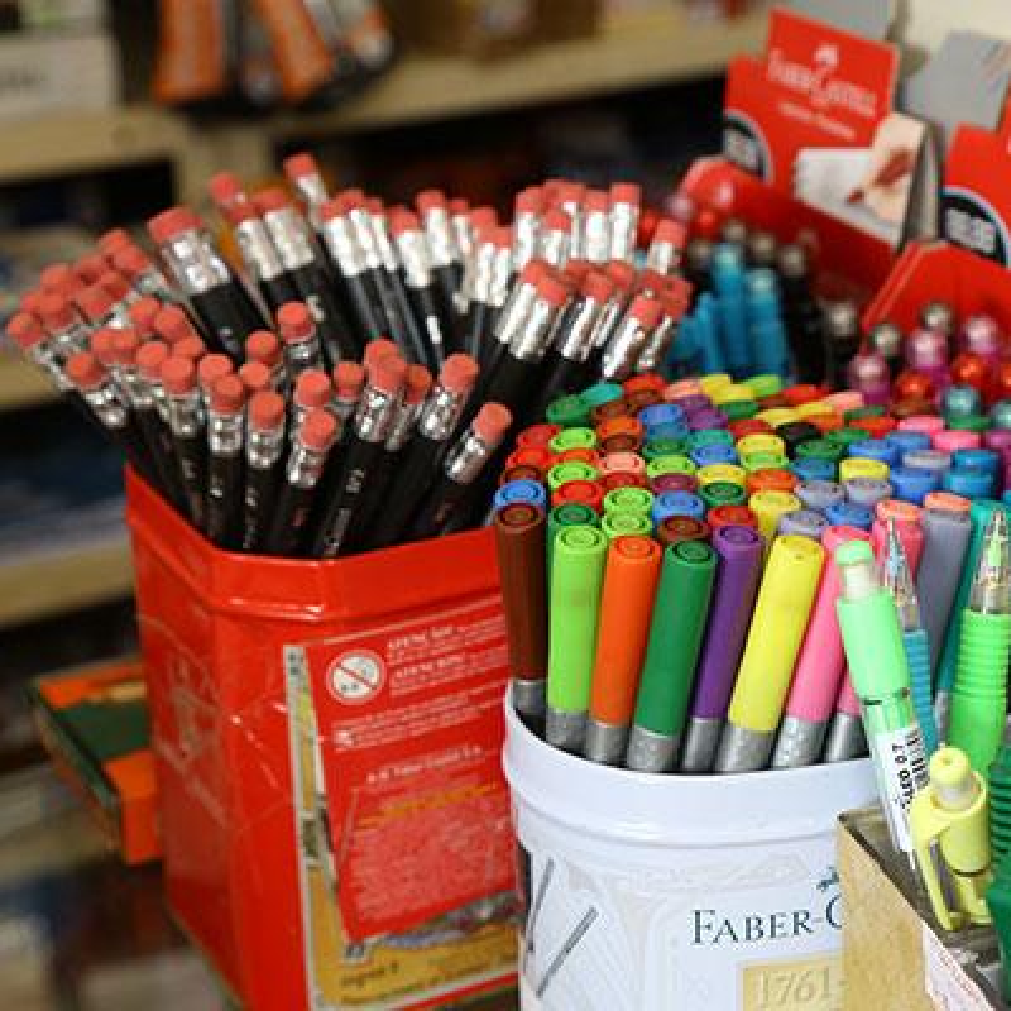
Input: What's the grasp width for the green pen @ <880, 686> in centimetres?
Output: 1.3cm.
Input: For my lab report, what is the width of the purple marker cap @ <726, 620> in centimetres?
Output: 1.1cm.
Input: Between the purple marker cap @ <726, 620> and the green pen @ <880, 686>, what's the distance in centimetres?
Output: 6.7cm.
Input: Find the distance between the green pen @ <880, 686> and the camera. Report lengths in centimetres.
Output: 80.6cm.
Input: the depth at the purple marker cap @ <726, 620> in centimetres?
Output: 85.8cm.
